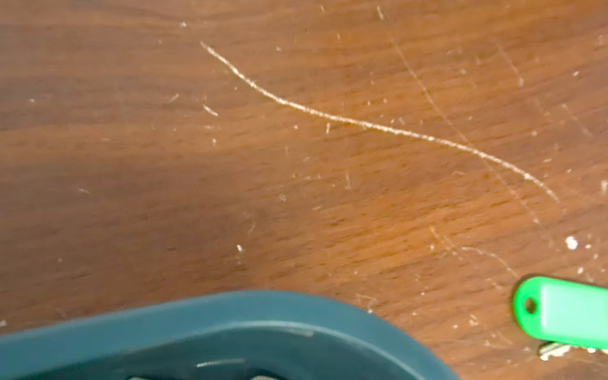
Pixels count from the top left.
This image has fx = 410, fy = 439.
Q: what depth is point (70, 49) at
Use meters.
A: 0.129 m.
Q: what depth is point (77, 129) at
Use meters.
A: 0.124 m.
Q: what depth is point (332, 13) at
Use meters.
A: 0.158 m.
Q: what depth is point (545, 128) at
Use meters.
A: 0.173 m.
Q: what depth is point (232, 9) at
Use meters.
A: 0.147 m.
